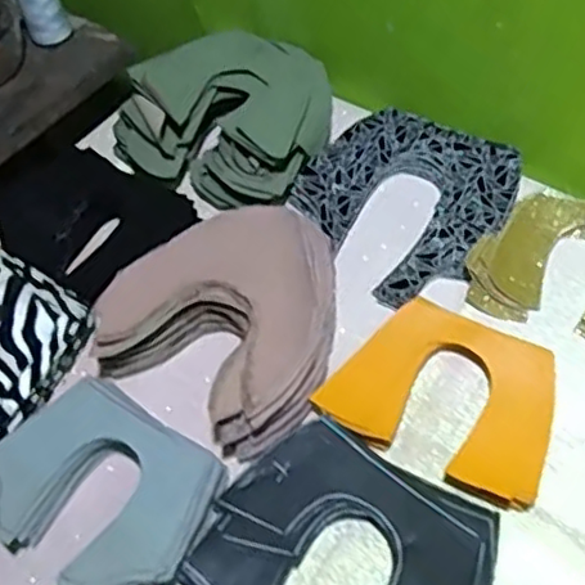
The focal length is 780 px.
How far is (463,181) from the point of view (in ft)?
2.246

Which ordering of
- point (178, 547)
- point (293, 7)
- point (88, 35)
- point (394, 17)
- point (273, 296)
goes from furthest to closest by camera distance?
point (88, 35), point (293, 7), point (394, 17), point (273, 296), point (178, 547)

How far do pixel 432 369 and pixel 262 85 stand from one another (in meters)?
0.317

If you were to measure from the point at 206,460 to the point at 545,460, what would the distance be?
24.0cm

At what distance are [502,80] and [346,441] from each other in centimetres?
33.5

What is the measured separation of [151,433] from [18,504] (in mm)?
98

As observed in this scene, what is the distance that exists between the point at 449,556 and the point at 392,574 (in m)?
0.039

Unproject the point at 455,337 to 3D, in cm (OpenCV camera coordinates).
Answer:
(12.7, 3.5, 59.7)

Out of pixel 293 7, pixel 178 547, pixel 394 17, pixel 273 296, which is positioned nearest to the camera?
pixel 178 547

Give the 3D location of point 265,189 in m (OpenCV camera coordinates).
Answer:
(-0.024, -0.092, 0.695)

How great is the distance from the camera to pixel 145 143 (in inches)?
28.19

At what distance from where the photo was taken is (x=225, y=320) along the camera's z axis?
641 millimetres

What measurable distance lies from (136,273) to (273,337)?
0.429ft

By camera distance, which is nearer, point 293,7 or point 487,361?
point 487,361

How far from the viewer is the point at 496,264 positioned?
2.052 ft

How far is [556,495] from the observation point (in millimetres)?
537

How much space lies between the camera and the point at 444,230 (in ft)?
2.183

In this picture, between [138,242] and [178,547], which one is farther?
[138,242]

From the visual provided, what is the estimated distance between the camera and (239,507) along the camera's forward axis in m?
0.551

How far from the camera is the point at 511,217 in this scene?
0.652m

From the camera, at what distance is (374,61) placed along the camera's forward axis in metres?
0.743

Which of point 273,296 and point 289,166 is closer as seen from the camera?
point 273,296

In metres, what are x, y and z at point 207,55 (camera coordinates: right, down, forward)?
(-0.080, -0.223, 0.733)
